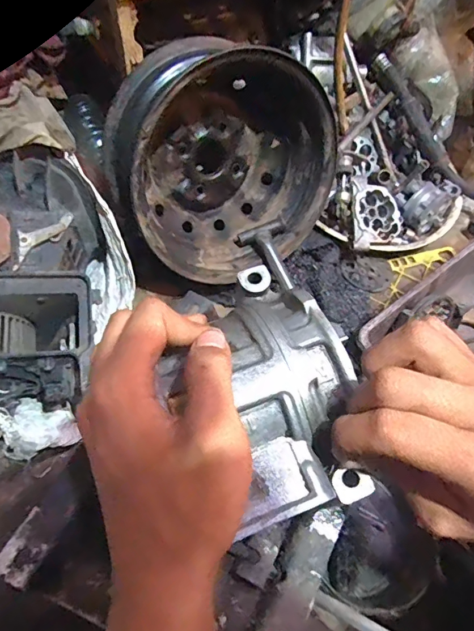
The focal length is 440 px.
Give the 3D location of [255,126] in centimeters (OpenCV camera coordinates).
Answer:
(3.5, -34.6, 81.5)

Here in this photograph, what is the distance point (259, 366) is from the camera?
0.753ft

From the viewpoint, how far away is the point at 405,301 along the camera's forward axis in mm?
722

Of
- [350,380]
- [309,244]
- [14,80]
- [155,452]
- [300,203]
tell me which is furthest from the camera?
[309,244]

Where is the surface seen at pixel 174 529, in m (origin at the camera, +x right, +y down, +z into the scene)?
(-0.025, 0.085, 0.177)

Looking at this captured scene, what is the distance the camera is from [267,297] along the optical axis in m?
0.286

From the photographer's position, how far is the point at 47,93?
683 millimetres

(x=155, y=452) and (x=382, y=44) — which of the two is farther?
(x=382, y=44)

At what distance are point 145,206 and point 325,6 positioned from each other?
56.0 cm

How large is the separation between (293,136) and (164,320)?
668mm

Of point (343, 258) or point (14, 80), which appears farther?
point (343, 258)

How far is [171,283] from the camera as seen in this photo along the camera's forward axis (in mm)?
825

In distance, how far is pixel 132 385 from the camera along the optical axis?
196 mm

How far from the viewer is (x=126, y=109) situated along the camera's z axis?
68.8cm

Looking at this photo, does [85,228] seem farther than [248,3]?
No

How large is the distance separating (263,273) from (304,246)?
61.7cm

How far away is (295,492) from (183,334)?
95 mm

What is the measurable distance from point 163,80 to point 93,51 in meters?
0.287

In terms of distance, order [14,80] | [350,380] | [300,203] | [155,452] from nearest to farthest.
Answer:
[155,452], [350,380], [14,80], [300,203]

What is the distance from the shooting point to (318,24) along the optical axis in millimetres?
885

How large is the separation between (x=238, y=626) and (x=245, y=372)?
16.6 centimetres

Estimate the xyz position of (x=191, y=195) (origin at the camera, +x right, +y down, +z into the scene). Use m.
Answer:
(-0.082, -0.215, 0.799)

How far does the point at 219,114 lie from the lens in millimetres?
745
